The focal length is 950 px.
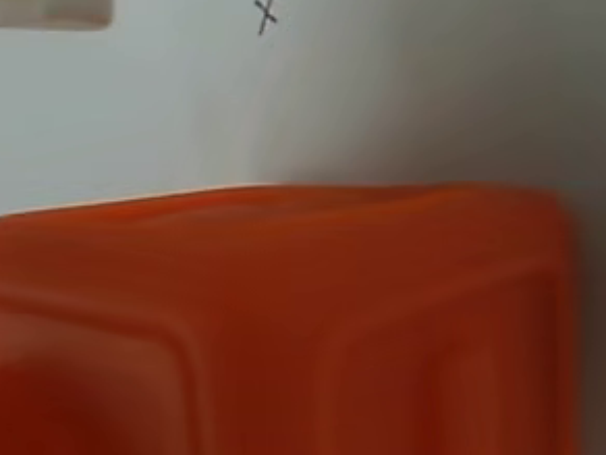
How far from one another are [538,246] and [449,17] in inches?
1.04

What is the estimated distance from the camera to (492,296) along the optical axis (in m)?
0.078

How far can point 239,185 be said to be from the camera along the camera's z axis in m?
0.117

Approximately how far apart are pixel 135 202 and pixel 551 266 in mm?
58

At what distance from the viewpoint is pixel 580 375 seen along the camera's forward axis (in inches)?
3.55

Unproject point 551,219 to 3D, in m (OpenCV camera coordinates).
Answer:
(0.023, -0.001, 0.085)

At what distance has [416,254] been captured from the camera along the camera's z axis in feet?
0.241

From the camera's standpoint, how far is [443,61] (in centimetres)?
9.5

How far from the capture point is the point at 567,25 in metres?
0.086

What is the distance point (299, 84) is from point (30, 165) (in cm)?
6.1

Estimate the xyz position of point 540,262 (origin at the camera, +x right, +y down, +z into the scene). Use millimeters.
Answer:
(21, 3, 83)

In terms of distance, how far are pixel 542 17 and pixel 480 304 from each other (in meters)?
0.030

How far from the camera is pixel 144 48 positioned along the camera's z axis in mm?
127

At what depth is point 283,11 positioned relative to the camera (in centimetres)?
10.9

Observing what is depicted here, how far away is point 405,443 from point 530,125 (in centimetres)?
3.5

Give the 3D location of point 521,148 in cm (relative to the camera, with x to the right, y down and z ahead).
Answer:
(2.1, -0.8, 9.1)

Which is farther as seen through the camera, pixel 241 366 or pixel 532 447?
pixel 532 447

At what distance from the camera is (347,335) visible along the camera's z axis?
6.6 centimetres
